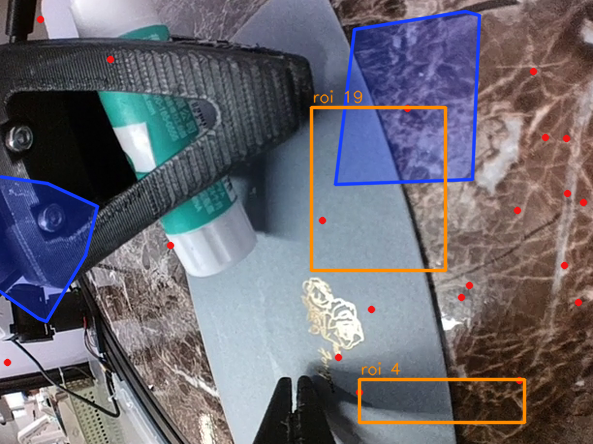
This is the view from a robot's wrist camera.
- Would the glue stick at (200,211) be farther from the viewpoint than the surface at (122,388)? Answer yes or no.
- No.
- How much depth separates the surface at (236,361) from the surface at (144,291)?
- Around 82 mm.
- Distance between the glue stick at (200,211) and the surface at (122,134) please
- Around 27 mm.
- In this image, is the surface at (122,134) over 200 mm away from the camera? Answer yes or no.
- No.
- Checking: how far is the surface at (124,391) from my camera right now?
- Around 318 mm.
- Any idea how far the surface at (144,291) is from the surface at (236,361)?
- Around 114 mm.
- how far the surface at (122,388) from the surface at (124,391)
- Around 13 mm.
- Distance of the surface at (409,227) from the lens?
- Around 69 mm.
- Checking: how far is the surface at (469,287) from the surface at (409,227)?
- Around 18 mm.
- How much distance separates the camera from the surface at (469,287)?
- Around 60 mm.
